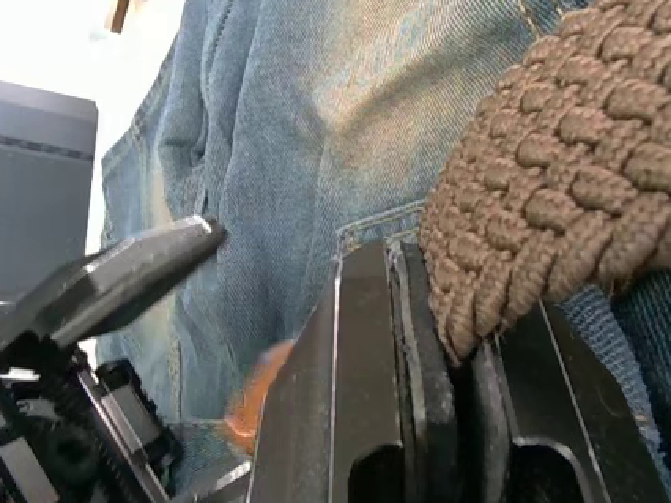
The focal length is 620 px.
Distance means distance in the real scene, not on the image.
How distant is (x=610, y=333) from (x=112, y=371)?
147 mm

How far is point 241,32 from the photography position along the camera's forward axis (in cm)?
29.4

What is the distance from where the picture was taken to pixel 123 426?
7.27 inches

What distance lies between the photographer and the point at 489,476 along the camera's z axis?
61 millimetres

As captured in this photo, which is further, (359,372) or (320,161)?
(320,161)

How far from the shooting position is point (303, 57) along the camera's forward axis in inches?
9.11

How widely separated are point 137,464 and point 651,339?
0.145 metres

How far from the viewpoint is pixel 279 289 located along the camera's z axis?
22.7cm

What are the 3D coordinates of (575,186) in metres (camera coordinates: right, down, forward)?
(0.023, -0.006, 0.058)

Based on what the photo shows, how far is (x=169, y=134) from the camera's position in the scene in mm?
345

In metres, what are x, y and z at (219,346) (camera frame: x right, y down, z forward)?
(-0.048, 0.039, 0.263)

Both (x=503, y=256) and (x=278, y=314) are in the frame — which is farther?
(x=278, y=314)

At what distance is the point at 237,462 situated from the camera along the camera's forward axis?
0.530ft

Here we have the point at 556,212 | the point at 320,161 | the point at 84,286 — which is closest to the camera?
the point at 556,212

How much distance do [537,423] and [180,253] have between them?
0.112 m

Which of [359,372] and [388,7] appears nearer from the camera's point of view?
[359,372]

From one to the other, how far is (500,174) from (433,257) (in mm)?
14

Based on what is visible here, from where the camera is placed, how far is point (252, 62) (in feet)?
0.858

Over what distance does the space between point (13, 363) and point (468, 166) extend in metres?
0.151

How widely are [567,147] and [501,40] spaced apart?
8.9cm

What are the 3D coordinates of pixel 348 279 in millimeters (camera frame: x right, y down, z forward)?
(2, 3, 75)

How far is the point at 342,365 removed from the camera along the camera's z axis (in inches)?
2.49

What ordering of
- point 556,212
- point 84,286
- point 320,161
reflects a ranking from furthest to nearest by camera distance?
point 320,161 > point 84,286 > point 556,212
